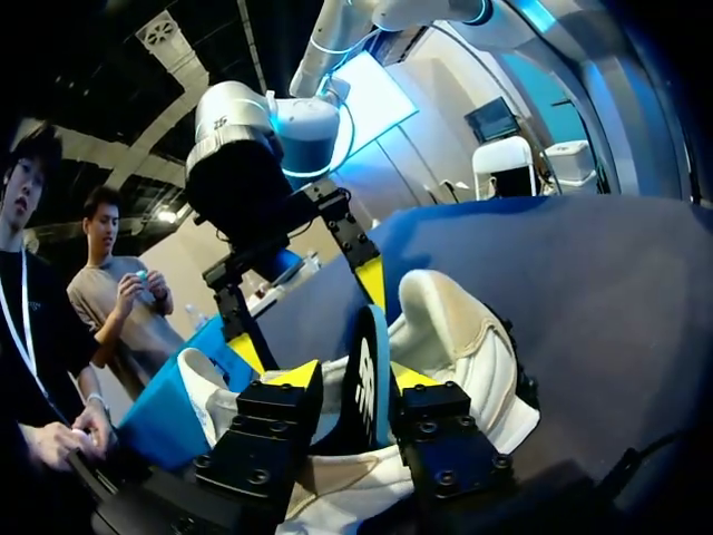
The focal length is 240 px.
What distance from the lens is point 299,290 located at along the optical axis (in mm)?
834

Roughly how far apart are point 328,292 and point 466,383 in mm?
533

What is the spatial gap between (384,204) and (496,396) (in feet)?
6.871

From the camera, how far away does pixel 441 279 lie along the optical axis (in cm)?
9.7

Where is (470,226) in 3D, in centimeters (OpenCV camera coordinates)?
(21.6, -8.6, 39.7)

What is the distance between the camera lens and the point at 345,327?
383 mm

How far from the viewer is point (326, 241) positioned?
87.96 inches

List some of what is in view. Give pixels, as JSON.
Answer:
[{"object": "insole", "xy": [362, 385]}]

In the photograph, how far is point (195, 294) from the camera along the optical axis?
2.110m

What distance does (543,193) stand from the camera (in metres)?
1.649

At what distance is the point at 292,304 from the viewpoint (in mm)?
719

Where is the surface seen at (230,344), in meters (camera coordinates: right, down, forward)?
(-0.090, 0.052, 0.148)

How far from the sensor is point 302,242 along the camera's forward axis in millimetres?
2190

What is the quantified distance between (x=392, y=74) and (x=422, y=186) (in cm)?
129.8

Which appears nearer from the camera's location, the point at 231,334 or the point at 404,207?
the point at 231,334

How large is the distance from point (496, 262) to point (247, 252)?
284mm

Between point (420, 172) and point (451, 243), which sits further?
point (420, 172)

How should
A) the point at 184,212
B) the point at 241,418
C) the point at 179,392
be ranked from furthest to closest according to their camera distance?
1. the point at 184,212
2. the point at 179,392
3. the point at 241,418
